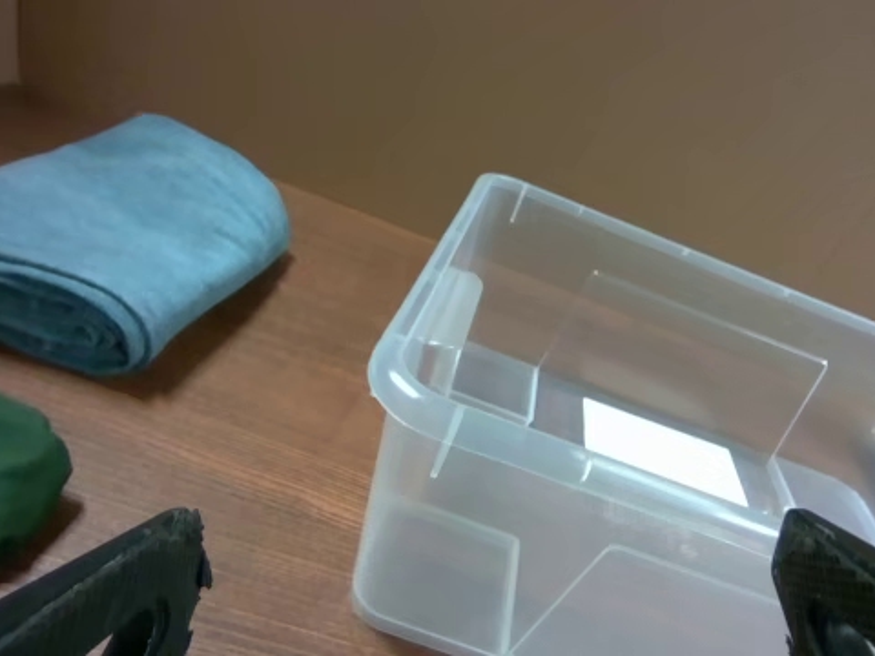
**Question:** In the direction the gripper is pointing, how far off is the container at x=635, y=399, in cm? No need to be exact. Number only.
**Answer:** 33

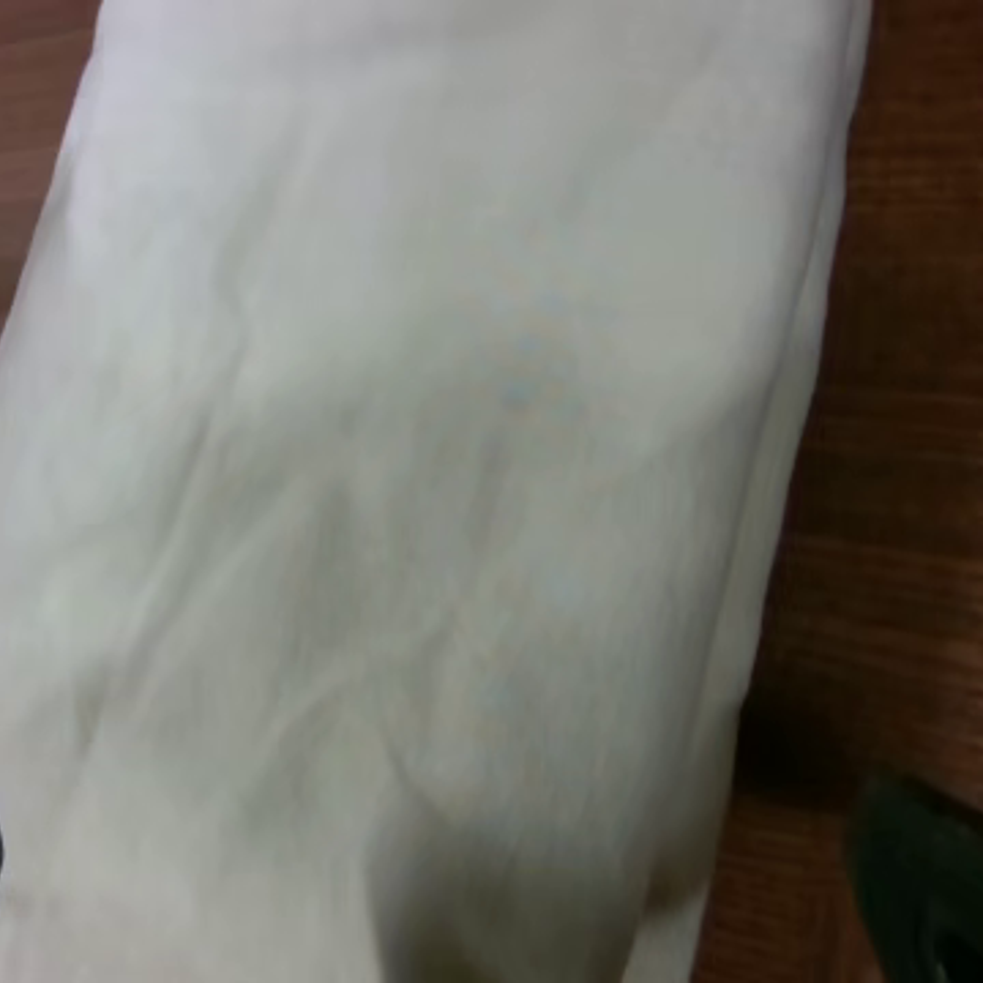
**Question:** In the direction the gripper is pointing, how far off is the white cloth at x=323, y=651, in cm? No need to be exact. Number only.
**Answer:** 5

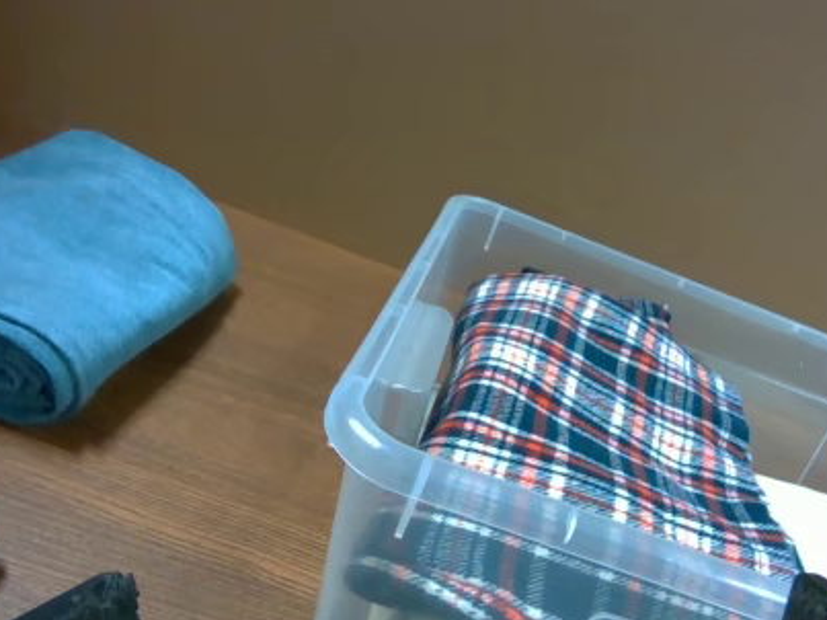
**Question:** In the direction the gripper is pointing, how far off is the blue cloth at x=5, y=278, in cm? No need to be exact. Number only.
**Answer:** 24

